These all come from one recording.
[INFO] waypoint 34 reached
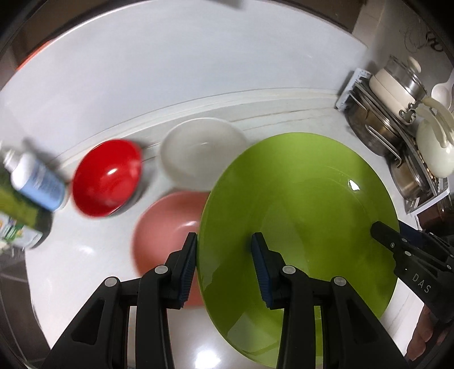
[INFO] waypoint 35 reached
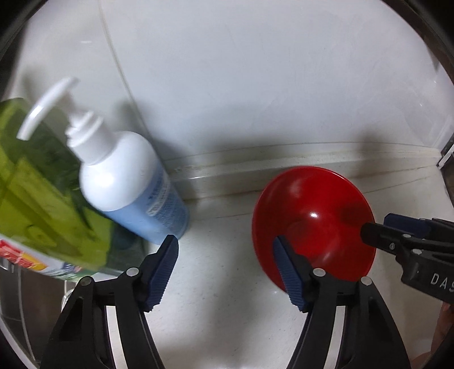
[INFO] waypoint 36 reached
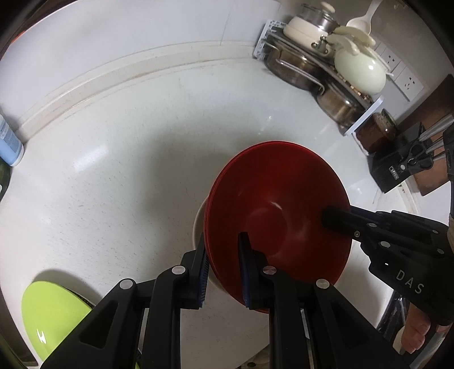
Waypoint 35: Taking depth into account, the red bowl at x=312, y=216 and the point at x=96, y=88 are 8.6 in apart.
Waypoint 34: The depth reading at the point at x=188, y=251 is 3.8 in.
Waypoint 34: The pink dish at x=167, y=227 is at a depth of 8.5 in.
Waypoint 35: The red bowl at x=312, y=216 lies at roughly 6.1 in from the camera.
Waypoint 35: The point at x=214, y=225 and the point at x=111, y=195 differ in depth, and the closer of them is the point at x=111, y=195.
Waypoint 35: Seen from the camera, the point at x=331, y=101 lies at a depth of 4.6 in.
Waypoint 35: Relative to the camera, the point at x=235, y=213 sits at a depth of 7.3 in.
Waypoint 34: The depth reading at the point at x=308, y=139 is 6.0 in.
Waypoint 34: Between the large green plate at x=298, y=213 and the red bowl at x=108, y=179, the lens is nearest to the large green plate.
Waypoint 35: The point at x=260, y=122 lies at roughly 5.4 in from the camera.
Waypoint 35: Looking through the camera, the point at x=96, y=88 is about 3.2 in away.
